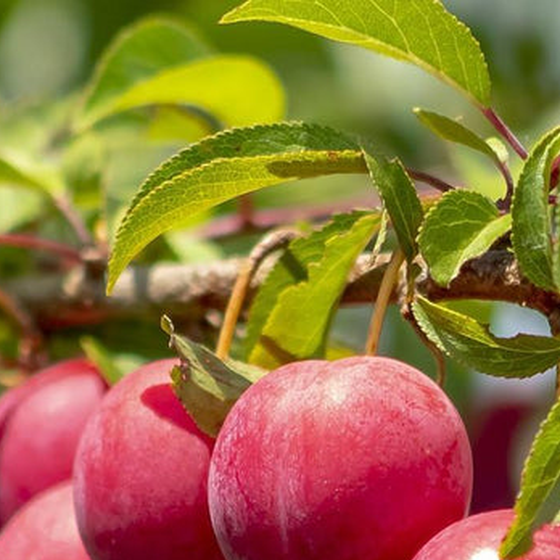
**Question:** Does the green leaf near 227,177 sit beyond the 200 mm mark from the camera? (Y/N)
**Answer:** Y

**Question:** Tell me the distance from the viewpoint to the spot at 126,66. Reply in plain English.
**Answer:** Depth: 545 mm.

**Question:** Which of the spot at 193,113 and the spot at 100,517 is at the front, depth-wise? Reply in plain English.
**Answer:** The spot at 100,517.

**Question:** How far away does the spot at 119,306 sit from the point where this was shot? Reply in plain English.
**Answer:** The camera is 516 mm from the spot at 119,306.

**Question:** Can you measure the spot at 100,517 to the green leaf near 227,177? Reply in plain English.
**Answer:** I'd say 63 mm.

